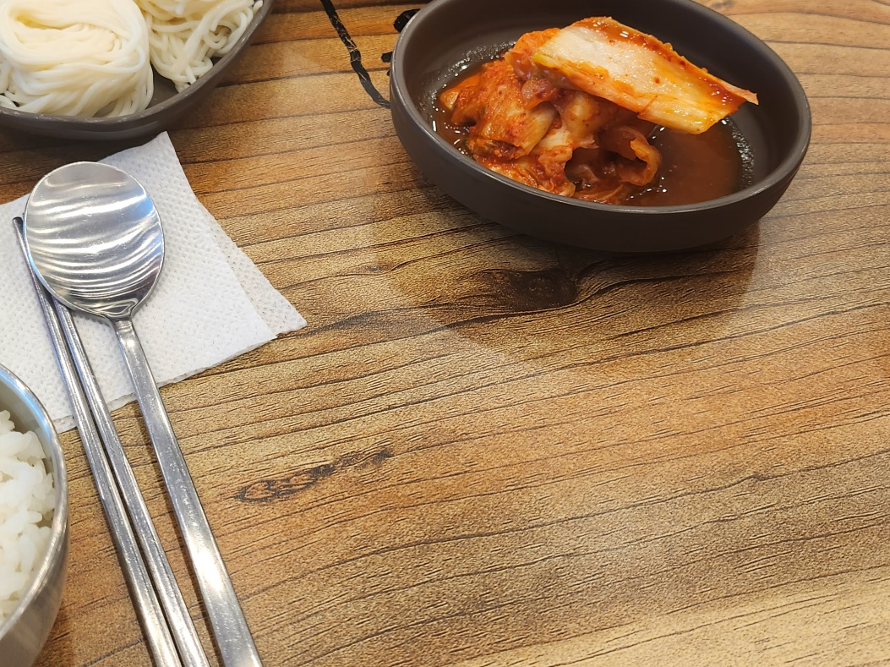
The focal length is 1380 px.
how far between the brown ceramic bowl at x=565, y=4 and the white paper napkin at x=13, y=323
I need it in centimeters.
They're about 24.5 cm apart.
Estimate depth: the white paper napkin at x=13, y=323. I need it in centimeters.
Close to 43.5 cm.
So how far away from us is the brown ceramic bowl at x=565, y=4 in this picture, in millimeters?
Approximately 535 mm.
